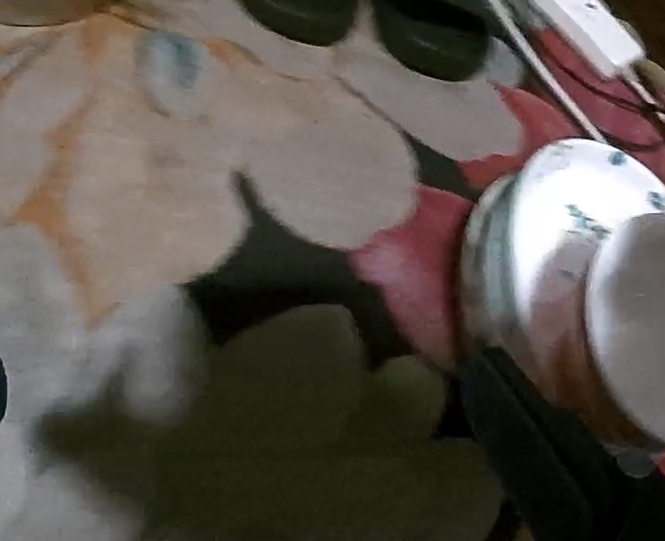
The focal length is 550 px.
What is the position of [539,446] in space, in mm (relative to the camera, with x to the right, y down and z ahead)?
(37, 32, 90)

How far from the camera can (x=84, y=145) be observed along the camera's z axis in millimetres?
266

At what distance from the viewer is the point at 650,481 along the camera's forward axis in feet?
0.251

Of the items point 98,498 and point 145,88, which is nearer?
point 98,498

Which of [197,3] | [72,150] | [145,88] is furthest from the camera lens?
[197,3]

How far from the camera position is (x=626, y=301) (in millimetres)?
223

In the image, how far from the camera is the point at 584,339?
219mm

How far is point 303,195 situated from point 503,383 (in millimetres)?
208

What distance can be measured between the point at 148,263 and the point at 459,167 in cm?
20.5

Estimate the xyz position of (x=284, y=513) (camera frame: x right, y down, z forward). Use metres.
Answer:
(-0.018, 0.109, 0.231)

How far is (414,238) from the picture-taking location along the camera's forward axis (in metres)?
0.313

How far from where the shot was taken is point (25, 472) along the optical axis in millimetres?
198

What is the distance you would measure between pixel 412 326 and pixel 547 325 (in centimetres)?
7.3

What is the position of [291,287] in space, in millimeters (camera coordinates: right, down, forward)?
(-20, 8, 276)

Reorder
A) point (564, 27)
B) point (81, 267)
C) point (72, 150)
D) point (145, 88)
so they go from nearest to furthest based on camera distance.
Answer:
point (81, 267) < point (72, 150) < point (145, 88) < point (564, 27)

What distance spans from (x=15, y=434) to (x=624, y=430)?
0.841 feet

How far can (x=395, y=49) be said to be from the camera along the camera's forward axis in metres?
0.367

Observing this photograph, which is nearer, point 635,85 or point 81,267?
point 81,267

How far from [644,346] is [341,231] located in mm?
168

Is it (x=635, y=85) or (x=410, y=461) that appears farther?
(x=635, y=85)

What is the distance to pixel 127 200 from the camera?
263mm

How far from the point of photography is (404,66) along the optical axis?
1.221 ft

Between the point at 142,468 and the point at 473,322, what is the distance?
0.167 metres
